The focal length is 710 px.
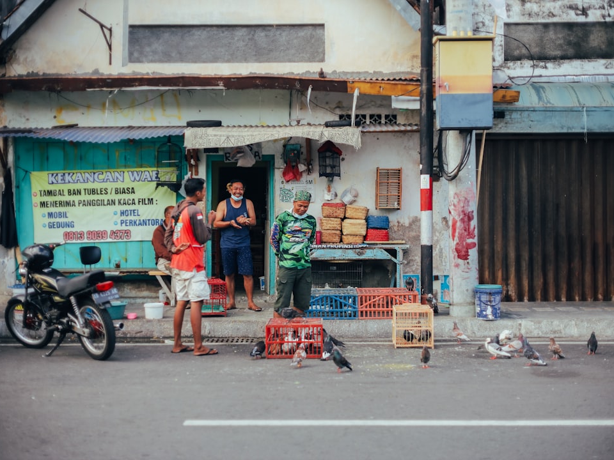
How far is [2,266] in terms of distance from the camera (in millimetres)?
12589

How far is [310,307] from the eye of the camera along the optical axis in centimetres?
1024

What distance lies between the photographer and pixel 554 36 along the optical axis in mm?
12332

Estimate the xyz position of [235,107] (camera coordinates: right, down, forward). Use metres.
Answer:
(-1.27, -2.16, 12.48)

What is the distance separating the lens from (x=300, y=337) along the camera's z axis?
335 inches

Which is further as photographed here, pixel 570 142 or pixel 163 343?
pixel 570 142

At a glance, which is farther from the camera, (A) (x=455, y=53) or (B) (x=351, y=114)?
(B) (x=351, y=114)

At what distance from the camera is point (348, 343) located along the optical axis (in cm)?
959

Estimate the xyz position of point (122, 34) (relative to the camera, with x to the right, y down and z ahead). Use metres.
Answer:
(-3.25, -3.45, 12.49)

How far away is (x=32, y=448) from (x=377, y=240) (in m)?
7.77

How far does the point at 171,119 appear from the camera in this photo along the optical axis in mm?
12469

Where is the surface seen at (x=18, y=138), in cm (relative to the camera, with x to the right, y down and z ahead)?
(-512, -163, 1261)

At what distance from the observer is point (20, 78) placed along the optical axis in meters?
11.8

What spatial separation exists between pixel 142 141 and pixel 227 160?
5.03 ft

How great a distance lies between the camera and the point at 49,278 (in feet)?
28.2

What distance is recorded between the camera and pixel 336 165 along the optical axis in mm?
12396

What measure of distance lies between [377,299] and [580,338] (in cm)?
289

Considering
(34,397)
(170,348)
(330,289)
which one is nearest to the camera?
(34,397)

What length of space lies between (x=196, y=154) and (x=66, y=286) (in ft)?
15.3

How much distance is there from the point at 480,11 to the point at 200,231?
6917 millimetres

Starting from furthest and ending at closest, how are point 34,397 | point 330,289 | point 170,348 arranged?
point 330,289, point 170,348, point 34,397

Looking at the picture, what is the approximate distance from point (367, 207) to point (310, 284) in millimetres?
3225

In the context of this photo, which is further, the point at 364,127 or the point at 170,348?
the point at 364,127
